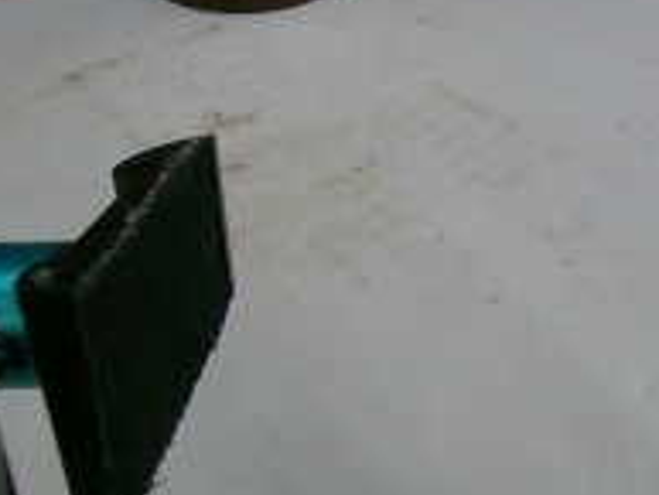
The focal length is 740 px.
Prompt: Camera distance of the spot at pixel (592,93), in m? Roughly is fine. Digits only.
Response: 0.31

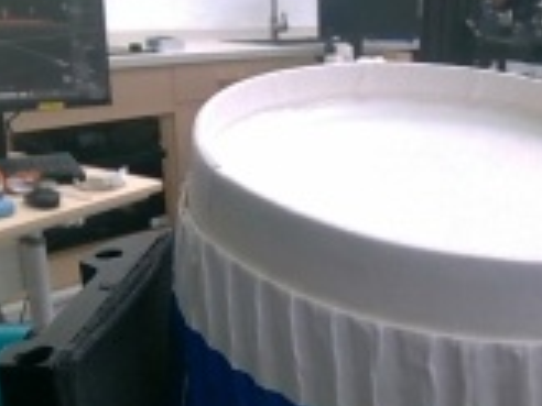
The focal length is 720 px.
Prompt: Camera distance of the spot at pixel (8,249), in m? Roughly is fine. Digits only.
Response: 1.99

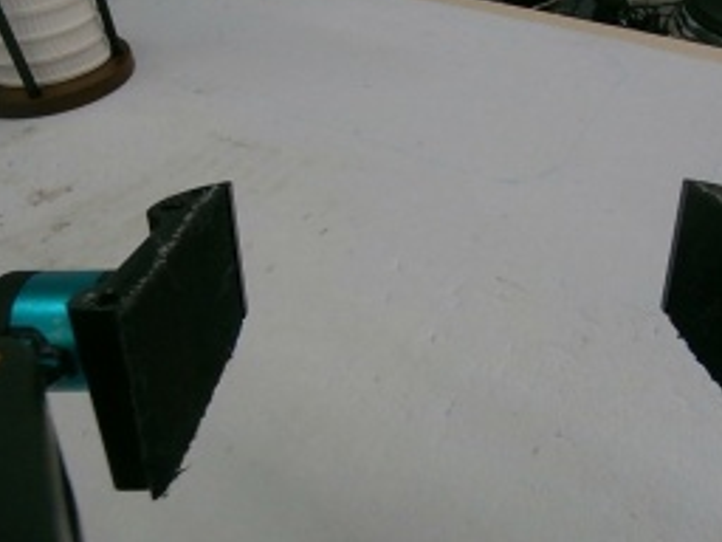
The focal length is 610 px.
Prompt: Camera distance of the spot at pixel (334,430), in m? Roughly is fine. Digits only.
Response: 0.21

